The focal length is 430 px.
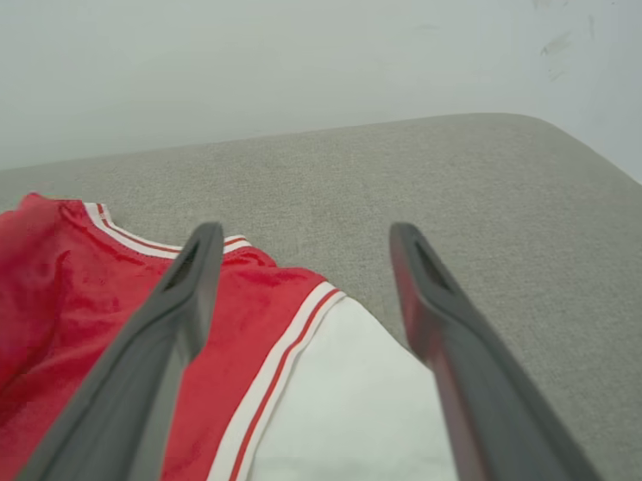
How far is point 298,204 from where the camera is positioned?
368mm

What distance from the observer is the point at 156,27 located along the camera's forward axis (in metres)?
0.556

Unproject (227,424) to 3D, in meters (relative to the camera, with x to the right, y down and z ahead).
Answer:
(-0.048, 0.093, 0.218)

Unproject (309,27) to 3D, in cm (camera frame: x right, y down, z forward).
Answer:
(-1.6, -30.6, 58.0)

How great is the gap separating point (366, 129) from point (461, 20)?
10.12 inches

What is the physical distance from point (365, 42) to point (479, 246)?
412 mm

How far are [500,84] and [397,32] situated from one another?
194 mm

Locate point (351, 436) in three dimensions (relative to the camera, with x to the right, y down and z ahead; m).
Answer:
(0.015, 0.097, 0.216)

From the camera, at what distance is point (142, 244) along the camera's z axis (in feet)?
1.077

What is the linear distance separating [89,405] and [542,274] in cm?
30.1

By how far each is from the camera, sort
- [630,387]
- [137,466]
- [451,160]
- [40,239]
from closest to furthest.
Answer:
[137,466], [630,387], [40,239], [451,160]

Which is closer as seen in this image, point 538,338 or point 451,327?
point 451,327

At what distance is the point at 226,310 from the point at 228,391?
5.5 cm

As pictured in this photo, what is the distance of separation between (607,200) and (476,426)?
375 mm

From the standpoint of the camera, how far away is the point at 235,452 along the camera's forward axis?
0.207 metres

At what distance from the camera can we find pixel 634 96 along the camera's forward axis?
2.305 feet

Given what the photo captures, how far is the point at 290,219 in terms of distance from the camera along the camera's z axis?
352mm

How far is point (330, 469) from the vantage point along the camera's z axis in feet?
0.673

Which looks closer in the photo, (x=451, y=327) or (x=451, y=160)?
(x=451, y=327)

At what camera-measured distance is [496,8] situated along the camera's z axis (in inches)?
23.35

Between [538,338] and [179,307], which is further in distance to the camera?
[538,338]

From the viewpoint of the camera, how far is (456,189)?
1.240 ft

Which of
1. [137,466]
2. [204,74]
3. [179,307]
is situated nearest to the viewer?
[137,466]
